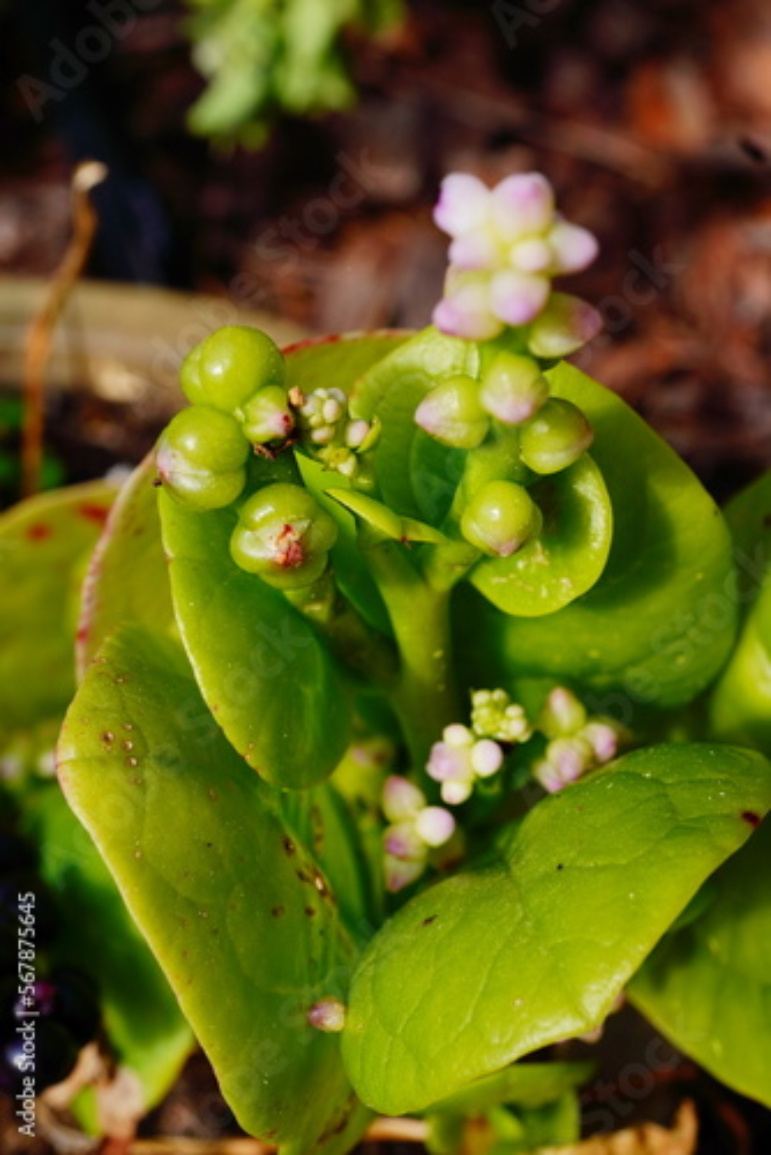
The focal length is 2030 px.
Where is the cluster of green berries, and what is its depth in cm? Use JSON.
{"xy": [245, 428], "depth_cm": 12.9}
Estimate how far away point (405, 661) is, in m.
0.152
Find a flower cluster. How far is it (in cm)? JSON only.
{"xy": [506, 255], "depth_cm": 12.1}
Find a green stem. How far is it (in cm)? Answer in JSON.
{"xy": [416, 645], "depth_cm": 14.9}
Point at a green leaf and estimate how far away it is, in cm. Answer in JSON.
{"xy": [638, 580], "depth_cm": 15.4}
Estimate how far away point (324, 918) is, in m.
0.152
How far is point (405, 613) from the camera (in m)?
0.147
